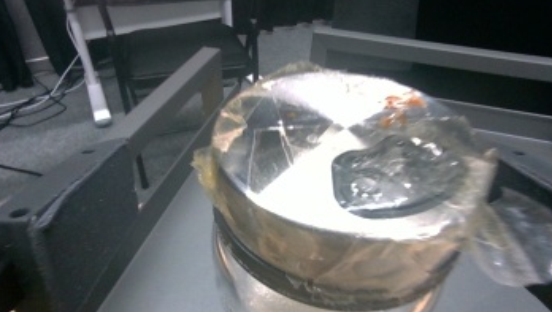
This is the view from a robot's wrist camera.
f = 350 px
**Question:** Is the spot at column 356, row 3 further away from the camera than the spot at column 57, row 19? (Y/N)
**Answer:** N

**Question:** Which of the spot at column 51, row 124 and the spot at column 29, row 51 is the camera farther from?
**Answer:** the spot at column 29, row 51

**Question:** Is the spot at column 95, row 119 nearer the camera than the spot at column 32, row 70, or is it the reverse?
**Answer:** the spot at column 95, row 119

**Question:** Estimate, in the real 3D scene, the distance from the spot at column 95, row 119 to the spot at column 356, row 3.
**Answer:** 1.50m

